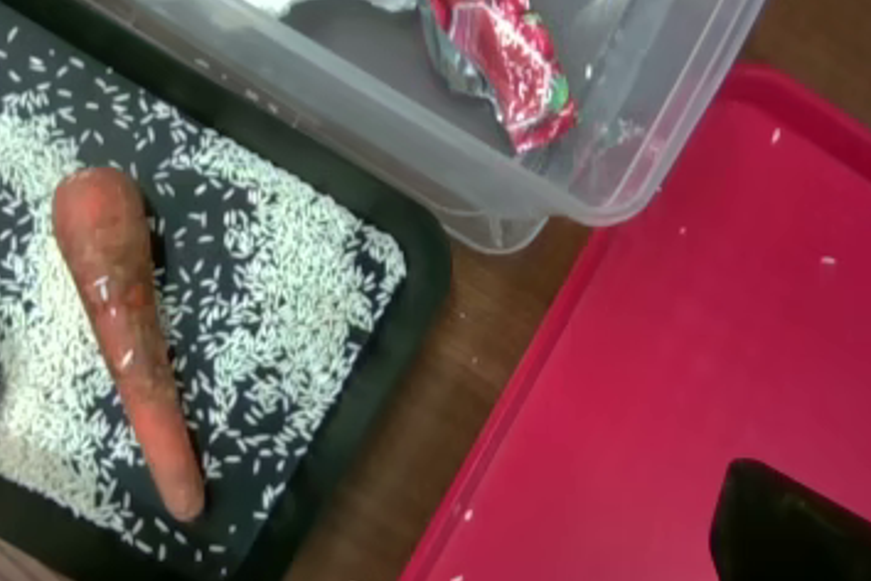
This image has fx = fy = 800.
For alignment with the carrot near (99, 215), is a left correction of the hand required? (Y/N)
Y

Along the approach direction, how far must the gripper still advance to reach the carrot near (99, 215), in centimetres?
20.3 cm

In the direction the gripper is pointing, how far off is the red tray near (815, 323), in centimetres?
24.4 cm

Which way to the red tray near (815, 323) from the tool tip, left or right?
right

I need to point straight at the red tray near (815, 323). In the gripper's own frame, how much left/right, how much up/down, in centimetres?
right 22.8 cm, down 13.7 cm

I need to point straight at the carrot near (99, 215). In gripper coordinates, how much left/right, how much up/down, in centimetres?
left 8.9 cm, down 6.1 cm

